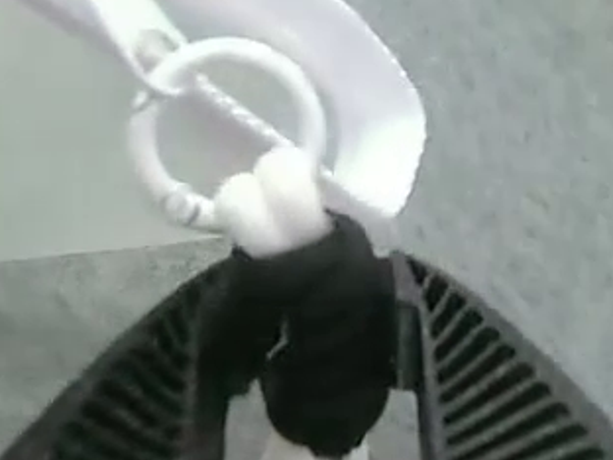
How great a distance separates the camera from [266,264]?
0.397 ft

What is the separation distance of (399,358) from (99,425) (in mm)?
40

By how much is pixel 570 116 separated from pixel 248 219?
1.084ft

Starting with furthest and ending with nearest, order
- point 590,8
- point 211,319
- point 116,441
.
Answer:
point 590,8, point 211,319, point 116,441

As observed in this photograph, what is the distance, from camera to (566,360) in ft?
1.188

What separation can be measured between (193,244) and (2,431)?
0.085 meters

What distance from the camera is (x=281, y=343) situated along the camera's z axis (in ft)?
0.404

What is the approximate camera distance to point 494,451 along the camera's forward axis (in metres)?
0.094

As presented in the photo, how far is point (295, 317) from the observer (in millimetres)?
120

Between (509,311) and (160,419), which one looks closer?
(160,419)

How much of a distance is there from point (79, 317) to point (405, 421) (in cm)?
11.9

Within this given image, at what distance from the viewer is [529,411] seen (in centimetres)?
9.8

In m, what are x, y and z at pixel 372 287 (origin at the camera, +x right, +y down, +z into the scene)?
(0.009, 0.008, 0.120)

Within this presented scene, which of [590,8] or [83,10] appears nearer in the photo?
[83,10]

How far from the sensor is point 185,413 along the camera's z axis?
0.099 m

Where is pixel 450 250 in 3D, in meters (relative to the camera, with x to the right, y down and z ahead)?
(0.059, 0.009, 0.365)

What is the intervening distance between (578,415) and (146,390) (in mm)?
47

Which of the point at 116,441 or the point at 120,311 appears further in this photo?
the point at 120,311

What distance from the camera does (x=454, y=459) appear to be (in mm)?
95

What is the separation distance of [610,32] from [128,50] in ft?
1.235

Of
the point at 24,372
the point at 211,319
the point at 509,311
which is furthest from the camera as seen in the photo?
the point at 509,311

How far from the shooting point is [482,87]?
1.331ft

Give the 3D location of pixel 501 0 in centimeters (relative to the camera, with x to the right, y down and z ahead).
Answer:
(9.8, -11.5, 43.4)
